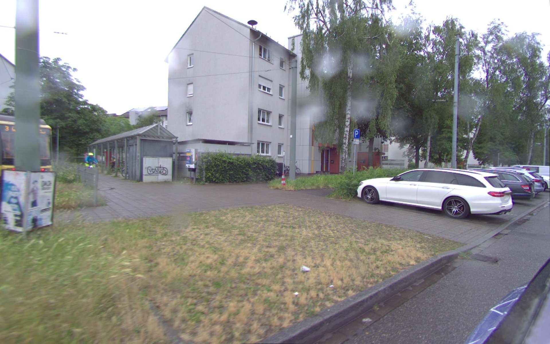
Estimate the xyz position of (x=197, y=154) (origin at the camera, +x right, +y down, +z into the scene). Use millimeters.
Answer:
(-3948, -758, 15212)

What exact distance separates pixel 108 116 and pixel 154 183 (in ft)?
232

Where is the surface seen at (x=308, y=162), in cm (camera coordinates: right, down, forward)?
(340, -56, 2637)

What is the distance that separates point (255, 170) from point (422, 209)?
9.88 meters

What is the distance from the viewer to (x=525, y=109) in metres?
33.0

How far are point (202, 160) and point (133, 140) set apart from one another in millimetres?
4835

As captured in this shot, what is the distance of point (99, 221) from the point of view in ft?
20.5

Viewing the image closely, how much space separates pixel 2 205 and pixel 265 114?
70.5ft

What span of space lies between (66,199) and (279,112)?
20272 mm

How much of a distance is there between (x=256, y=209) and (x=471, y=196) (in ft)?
21.0

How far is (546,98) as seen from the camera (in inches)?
1255

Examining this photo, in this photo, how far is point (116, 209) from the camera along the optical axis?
309 inches

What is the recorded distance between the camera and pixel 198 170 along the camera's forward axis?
1625 cm

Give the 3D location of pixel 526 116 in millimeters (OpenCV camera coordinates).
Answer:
(31493, -6180, 35138)

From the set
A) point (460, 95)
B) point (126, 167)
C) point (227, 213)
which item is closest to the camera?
point (227, 213)

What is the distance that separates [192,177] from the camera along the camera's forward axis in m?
16.5

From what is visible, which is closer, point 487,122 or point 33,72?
point 33,72

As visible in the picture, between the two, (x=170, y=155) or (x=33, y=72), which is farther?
(x=170, y=155)

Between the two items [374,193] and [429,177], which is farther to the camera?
[374,193]

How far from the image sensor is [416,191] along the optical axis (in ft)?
31.8

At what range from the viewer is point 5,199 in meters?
4.41

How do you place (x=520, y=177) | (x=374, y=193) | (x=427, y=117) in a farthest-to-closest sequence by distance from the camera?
(x=427, y=117), (x=520, y=177), (x=374, y=193)

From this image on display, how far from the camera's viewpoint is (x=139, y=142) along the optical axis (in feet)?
51.5
